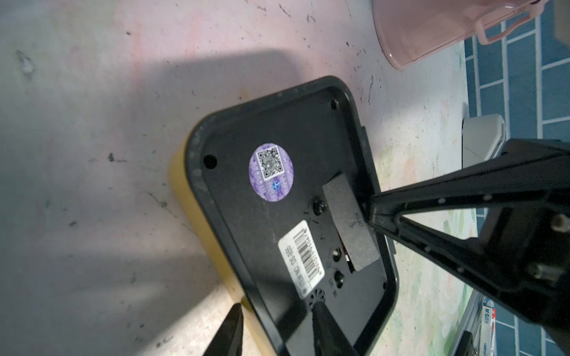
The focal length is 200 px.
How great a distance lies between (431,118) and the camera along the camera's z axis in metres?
0.30

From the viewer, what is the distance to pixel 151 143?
88mm

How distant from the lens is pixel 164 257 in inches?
3.46

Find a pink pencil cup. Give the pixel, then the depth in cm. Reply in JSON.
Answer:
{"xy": [434, 28], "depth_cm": 18.7}

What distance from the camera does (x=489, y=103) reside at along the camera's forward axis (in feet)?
1.52

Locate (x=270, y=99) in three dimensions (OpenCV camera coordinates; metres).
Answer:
(-0.007, -0.031, 0.087)

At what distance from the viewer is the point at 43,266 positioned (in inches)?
2.60

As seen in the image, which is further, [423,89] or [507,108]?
[507,108]

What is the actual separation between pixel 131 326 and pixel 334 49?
0.20 metres

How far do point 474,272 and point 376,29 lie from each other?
0.21 meters

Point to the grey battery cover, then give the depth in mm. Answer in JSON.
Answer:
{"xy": [349, 225], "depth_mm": 123}

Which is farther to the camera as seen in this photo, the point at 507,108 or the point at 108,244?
the point at 507,108

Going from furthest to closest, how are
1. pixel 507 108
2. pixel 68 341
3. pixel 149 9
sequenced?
pixel 507 108 → pixel 149 9 → pixel 68 341

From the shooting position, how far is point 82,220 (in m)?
0.07

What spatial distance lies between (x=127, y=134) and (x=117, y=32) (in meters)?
0.04

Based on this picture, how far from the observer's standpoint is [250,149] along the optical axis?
85 mm

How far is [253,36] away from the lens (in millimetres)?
121

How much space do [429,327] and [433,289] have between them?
4.9 centimetres

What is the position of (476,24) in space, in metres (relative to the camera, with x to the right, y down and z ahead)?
(0.155, -0.116, 0.175)
